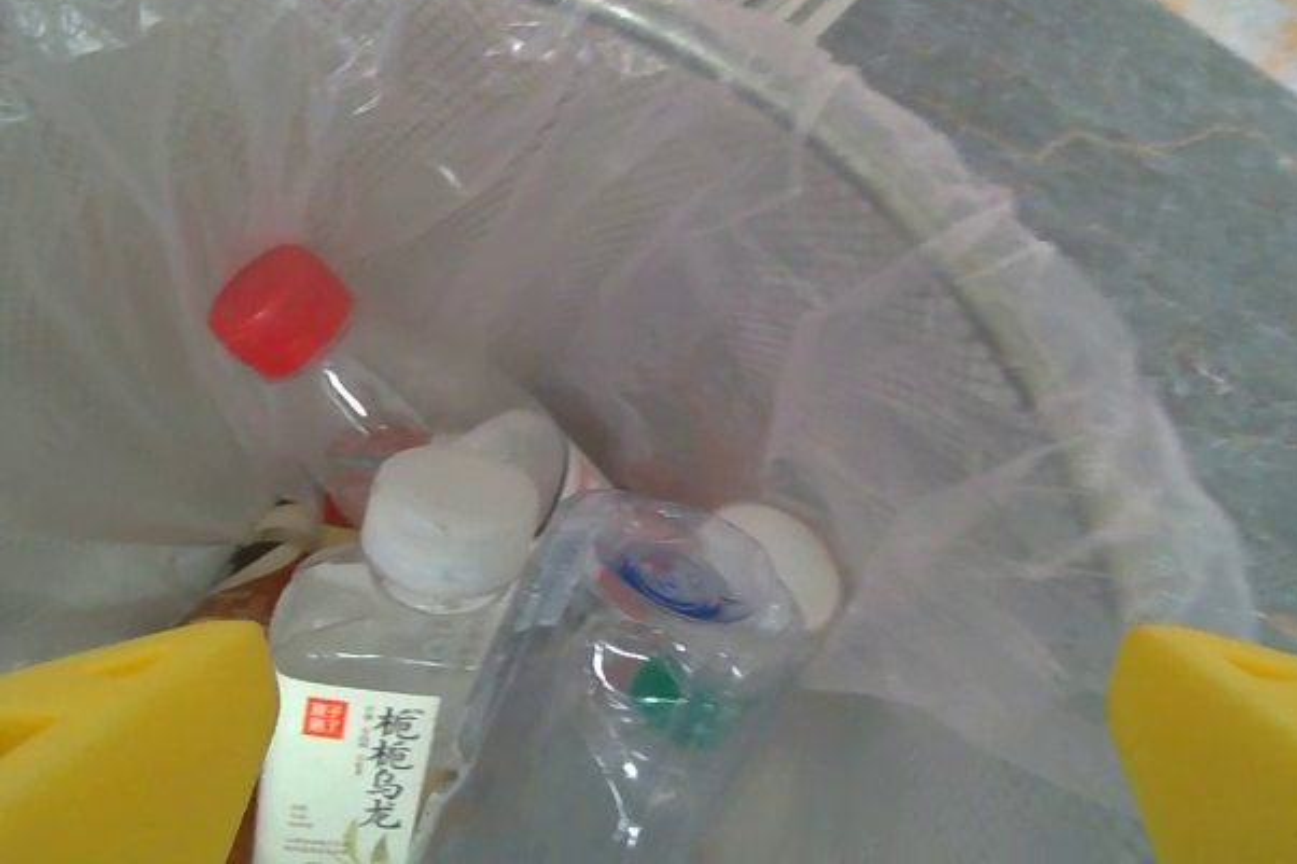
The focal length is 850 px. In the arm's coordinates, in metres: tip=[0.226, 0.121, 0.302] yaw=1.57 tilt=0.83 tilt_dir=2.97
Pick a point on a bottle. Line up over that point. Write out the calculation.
Bottle: pixel (380, 632)
Going straight down, the gripper lands at: (576, 668)
Error right in the image ≈ -0.056 m
Error up in the image ≈ 0.008 m
Image right, in the arm's axes = (cos(yaw), sin(yaw)) = (cos(1.57), sin(1.57)) = (0.001, 1.000)
Image up, in the arm's axes = (-sin(yaw), cos(yaw)) = (-1.000, 0.001)
Move = error right × image right + error up × image up = -0.056 × (0.001, 1.000) + 0.008 × (-1.000, 0.001) = (-0.008, -0.056) m
New position = tip + move = (0.226, 0.121) + (-0.008, -0.056) = (0.218, 0.065) m
Distance to move = √((-0.008)² + (-0.056)²) = 0.057 m
Already lined up (within 0.02 m)? 0.057 ≥ 0.02, so no
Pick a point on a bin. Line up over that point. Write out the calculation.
Bin: pixel (595, 179)
Going straight down, the gripper lands at: (576, 668)
Error right in the image ≈ -0.010 m (measured parallel to the ground, though from here the point appears right of the landing spot)
Error up in the image ≈ 0.097 m
Image right, in the arm's axes = (cos(yaw), sin(yaw)) = (cos(1.57), sin(1.57)) = (0.001, 1.000)
Image up, in the arm's axes = (-sin(yaw), cos(yaw)) = (-1.000, 0.001)
Move = error right × image right + error up × image up = -0.010 × (0.001, 1.000) + 0.097 × (-1.000, 0.001) = (-0.097, -0.010) m
New position = tip + move = (0.226, 0.121) + (-0.097, -0.010) = (0.129, 0.111) m
Distance to move = √((-0.097)² + (-0.010)²) = 0.098 m
Already lined up (within 0.02 m)? 0.098 ≥ 0.02, so no
